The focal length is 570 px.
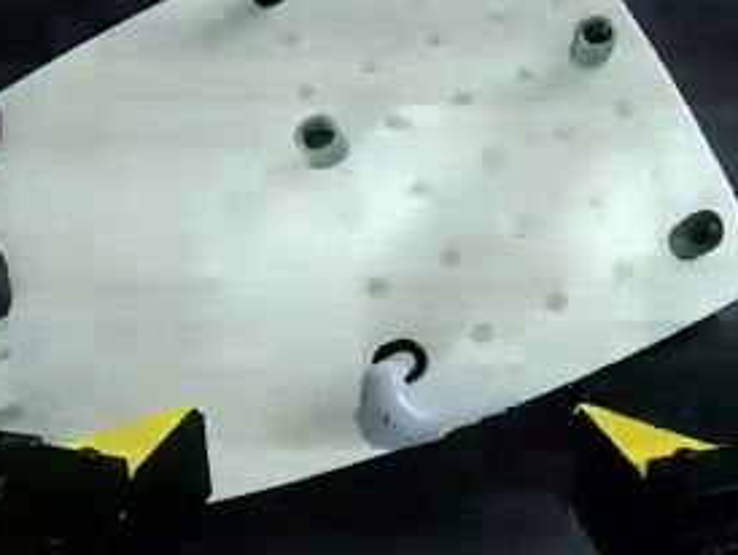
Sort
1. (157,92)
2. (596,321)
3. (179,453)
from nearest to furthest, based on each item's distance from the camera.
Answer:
(179,453)
(596,321)
(157,92)

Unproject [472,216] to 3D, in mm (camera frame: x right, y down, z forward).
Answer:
(26, -15, 143)

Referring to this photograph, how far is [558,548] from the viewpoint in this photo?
130 mm

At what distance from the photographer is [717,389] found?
0.424 feet

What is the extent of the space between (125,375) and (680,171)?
0.538 feet

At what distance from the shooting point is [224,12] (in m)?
0.167

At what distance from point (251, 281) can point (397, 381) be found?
5.6 cm

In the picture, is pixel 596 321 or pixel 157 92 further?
pixel 157 92

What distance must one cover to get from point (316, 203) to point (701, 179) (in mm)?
105

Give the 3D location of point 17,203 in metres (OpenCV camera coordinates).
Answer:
(-0.121, -0.022, 0.169)

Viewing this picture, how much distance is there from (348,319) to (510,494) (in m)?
0.061

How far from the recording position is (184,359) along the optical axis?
5.88 inches

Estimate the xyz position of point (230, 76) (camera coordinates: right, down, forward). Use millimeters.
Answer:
(-43, -60, 162)

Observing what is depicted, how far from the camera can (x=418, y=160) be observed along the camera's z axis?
148 millimetres

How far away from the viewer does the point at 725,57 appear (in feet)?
0.469

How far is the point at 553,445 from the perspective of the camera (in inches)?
5.32

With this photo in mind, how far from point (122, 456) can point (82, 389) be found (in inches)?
3.03

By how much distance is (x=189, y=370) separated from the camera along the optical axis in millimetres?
149

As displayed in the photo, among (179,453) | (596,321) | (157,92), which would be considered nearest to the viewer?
(179,453)

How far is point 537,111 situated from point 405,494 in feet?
0.351

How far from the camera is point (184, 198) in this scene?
0.157m

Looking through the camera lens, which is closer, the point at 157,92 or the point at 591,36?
the point at 591,36

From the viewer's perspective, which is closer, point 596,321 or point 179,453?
point 179,453
